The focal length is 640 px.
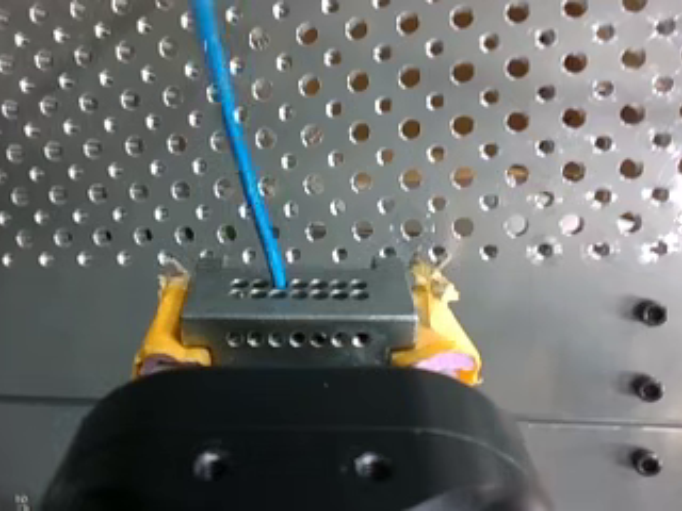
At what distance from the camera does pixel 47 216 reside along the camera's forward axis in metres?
0.29

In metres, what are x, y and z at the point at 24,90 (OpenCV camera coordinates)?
(-0.144, -0.075, 0.283)

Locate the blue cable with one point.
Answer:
[235,128]

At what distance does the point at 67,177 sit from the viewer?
0.933 ft

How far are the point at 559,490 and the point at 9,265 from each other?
266 mm

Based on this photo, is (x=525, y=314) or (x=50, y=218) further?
(x=50, y=218)

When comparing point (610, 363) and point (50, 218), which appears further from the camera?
point (50, 218)

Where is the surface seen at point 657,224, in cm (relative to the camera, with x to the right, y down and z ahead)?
(11.8, -1.1, 24.9)

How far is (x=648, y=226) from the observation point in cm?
24.9

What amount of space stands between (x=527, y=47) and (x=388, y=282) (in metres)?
0.16

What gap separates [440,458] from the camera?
7.5 centimetres

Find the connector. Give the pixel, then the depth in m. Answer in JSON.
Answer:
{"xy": [295, 309], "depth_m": 0.117}

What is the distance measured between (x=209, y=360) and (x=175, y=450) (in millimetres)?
45

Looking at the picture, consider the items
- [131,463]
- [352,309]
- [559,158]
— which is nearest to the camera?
[131,463]

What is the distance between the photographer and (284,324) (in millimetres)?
116

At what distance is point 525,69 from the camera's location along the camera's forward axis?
9.87 inches

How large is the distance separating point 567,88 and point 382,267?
0.500ft

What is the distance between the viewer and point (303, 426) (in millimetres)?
79

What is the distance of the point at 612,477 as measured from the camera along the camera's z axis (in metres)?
0.26
